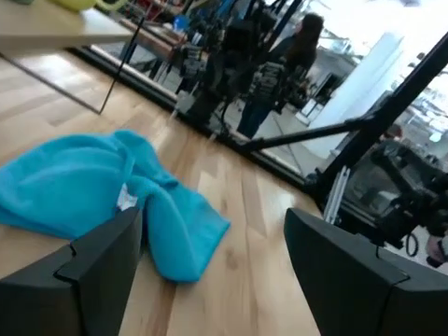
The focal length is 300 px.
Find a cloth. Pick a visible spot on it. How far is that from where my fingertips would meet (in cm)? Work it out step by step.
Where the fingertips would meet: at (219, 223), depth ≈ 11.0 cm
Cloth: at (77, 195), depth ≈ 28.4 cm
Ahead = object depth - fingertip depth = 28.4 - 11.0 = 17.4 cm
Right of the fingertips ≈ -11.7 cm
Down from the fingertips ≈ 0.5 cm
Distance = sqrt(ahead^2 + right^2 + down^2) = sqrt(17.4^2 + (-11.7)^2 + 0.5^2) = 21.0 cm
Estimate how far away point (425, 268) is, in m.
0.065
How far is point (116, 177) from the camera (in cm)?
29.8
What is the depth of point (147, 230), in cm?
30.6
